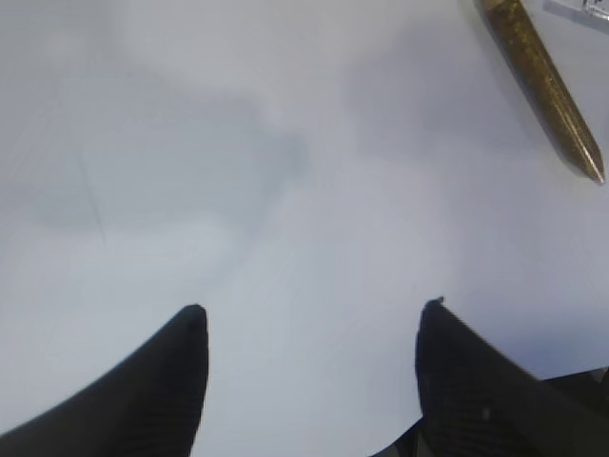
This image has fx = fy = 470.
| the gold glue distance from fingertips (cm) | 17.2 |
